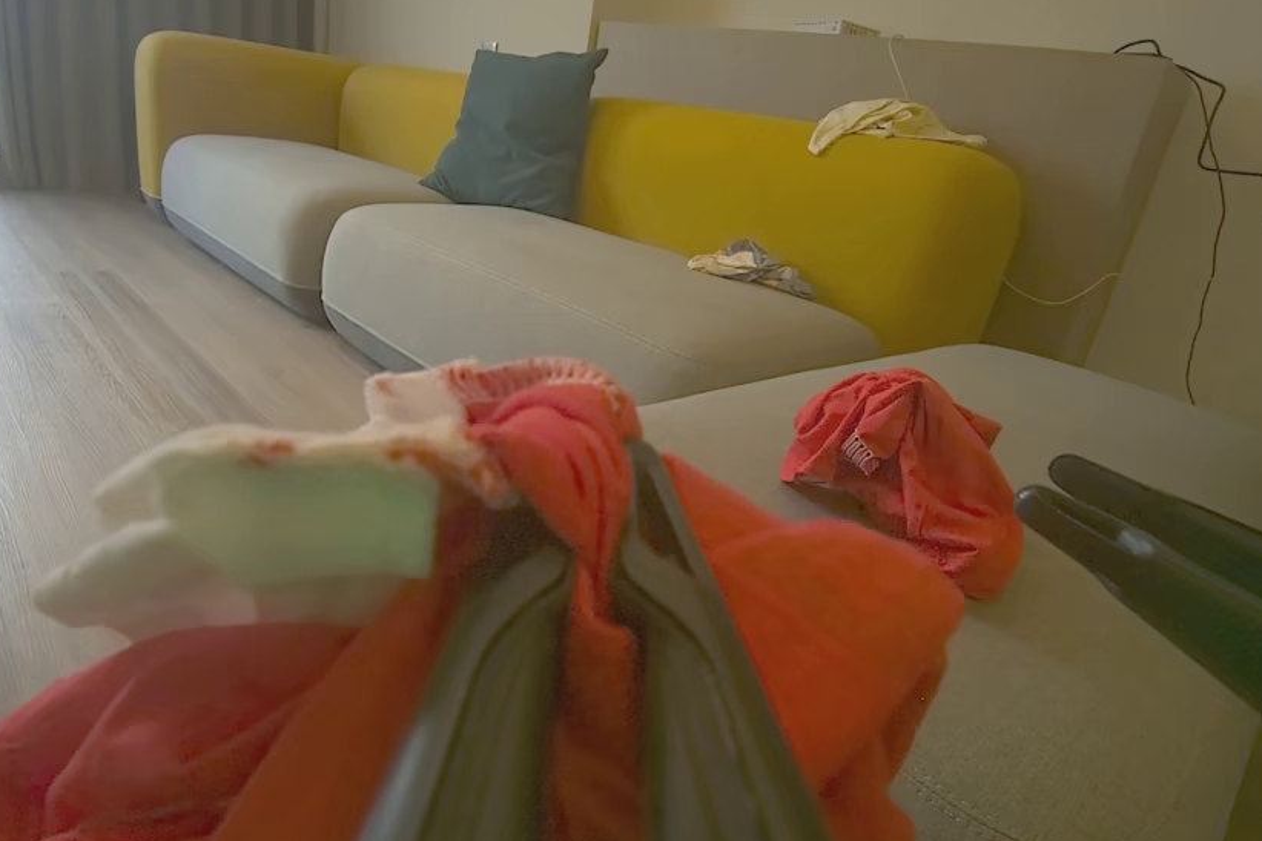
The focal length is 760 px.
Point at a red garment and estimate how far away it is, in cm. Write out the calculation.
Position in the image: (889, 445)
Endpoints: (811, 400), (1021, 530)
Apparent size = sqrt((1021 - 811)^2 + (530 - 400)^2) = 247 px
Real size ≈ 16.6 cm
Depth = focal length * real size / apparent size = 760 * 16.6 / 247 = 51.1 cm
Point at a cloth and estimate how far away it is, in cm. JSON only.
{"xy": [875, 115], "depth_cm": 149.8}
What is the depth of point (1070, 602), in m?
0.509
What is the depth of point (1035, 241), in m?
1.466
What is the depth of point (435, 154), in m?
2.346
